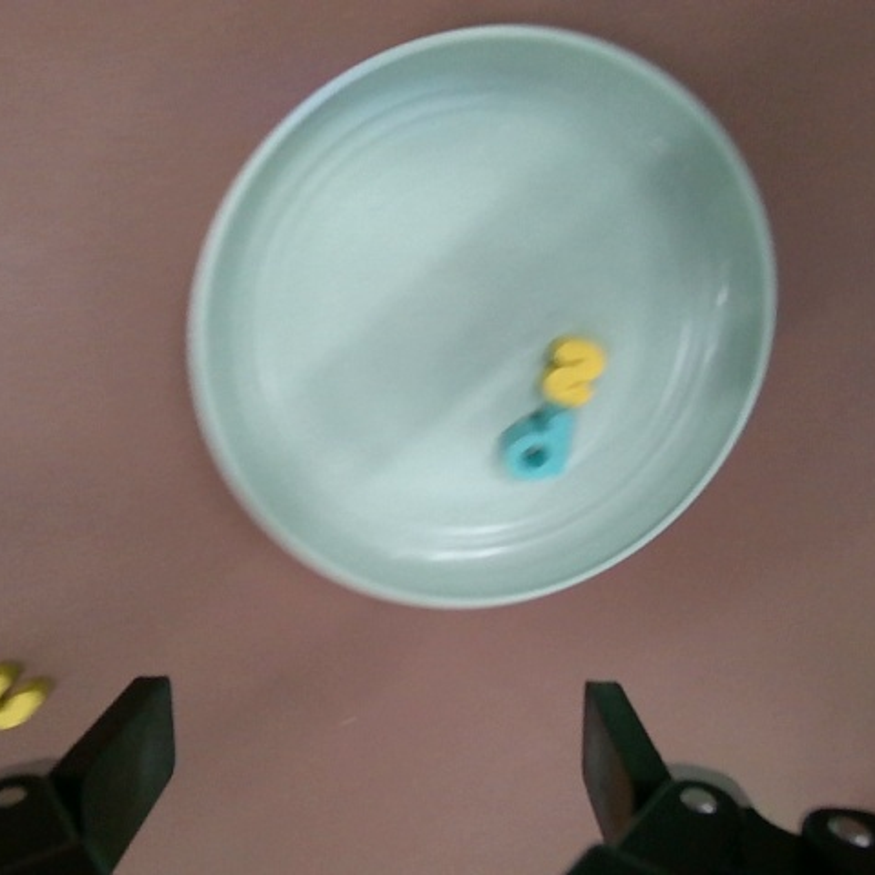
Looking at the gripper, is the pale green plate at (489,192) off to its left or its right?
Easy: right.
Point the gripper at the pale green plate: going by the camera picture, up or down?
Nudge it up.
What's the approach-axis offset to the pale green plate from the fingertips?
Roughly 90 mm.
